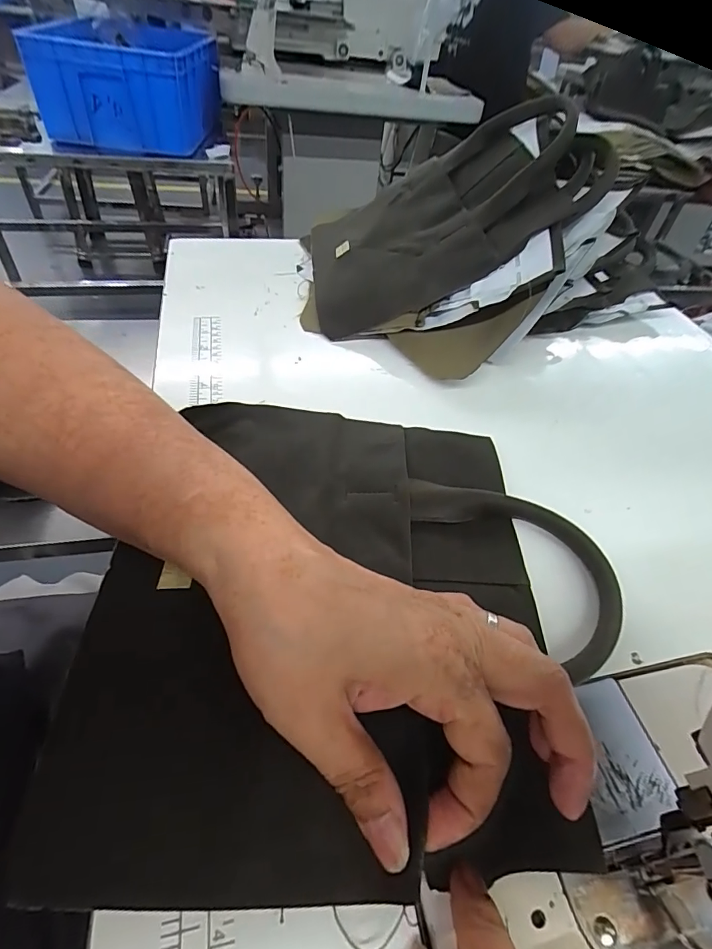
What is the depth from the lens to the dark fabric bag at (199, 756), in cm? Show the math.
Edges: (7, 857), (604, 857)
Real size parallel to the image plane ≈ 30.8 cm
Size in pixels = 604 - 7 = 597 px
Focal length ≈ 460 px
Depth = focal length × real size / size in pixels = 460 × 30.8 / 597 = 23.7 cm
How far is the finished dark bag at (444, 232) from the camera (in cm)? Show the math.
Edges: (316, 319), (605, 139)
Real size parallel to the image plane ≈ 31.6 cm
Size in pixels = √((605 - 316)² + (319 - 139)²) = 340 px
Depth = focal length × real size / size in pixels = 460 × 31.6 / 340 = 42.8 cm
